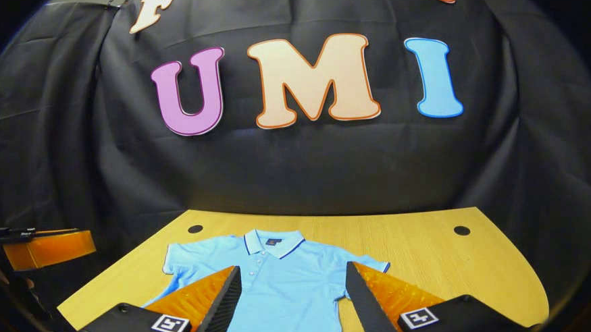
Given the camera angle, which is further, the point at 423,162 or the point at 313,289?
the point at 423,162

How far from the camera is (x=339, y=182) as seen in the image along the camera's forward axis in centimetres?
65.2

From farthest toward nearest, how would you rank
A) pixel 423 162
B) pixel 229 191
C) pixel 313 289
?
pixel 229 191 → pixel 423 162 → pixel 313 289

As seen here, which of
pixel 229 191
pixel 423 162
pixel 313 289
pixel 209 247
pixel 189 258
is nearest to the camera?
pixel 313 289

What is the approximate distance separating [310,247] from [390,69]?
0.628 meters

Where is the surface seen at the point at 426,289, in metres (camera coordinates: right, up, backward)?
(0.278, -0.290, -0.319)

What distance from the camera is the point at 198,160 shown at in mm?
680

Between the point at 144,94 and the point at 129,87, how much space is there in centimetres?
11.5

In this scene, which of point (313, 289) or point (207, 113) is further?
point (207, 113)

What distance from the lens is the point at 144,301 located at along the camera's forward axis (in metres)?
0.309

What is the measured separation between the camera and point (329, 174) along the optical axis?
64.9cm

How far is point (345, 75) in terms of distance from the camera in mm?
573

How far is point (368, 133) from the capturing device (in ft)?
1.981

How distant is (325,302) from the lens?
340 mm

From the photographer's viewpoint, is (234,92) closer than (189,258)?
No

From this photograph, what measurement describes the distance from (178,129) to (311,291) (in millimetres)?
664

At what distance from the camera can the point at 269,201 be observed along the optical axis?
0.699m

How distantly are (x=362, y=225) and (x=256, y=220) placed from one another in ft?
1.105

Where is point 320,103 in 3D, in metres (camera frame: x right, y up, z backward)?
(0.073, 0.205, -0.599)

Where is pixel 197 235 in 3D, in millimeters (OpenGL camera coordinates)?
(-308, -247, -598)

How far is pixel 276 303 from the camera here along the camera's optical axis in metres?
0.345

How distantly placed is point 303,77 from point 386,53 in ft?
0.918

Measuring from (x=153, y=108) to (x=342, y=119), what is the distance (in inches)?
25.07
